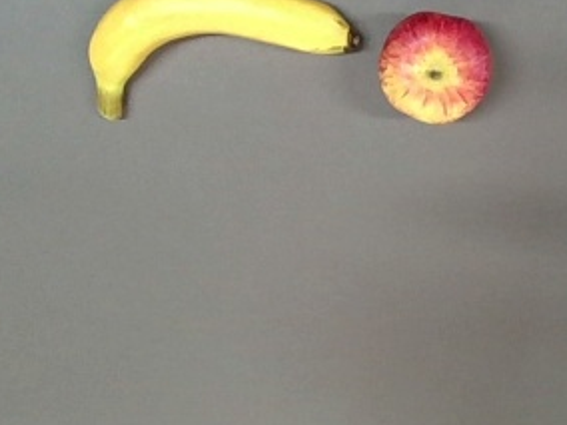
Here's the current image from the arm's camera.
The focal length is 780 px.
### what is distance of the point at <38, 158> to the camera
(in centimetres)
About 61.2 cm.

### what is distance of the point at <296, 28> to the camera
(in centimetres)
About 52.0 cm.

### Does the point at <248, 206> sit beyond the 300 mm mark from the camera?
Yes.

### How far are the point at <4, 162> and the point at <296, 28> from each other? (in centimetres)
About 25.2 cm.

